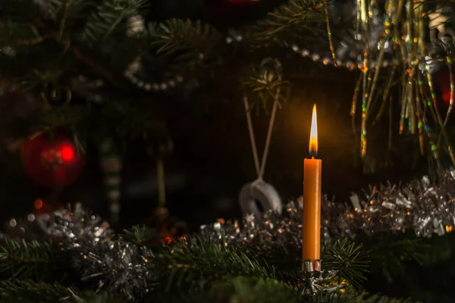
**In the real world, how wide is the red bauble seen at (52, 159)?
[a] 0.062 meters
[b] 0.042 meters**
a

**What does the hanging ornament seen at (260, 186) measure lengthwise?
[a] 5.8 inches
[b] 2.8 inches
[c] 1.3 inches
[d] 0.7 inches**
a

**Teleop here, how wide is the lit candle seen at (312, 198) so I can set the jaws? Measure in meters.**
0.011 meters.

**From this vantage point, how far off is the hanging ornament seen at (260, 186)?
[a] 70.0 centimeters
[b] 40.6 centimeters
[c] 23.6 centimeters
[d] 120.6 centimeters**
a

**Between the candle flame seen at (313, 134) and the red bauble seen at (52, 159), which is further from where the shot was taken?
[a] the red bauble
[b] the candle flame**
a

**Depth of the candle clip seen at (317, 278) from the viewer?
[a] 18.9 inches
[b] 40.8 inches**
a

